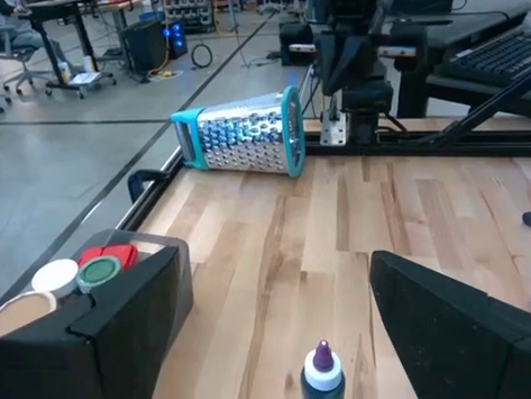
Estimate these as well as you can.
1. With respect to the gripper, is the purple-capped bottle located on the left or on the right?
right
2. how much further does the gripper need to advance to be level with the purple-capped bottle
(in cm)
11.0
3. wrist cam says up or down from the tool axis for the purple-capped bottle?
down
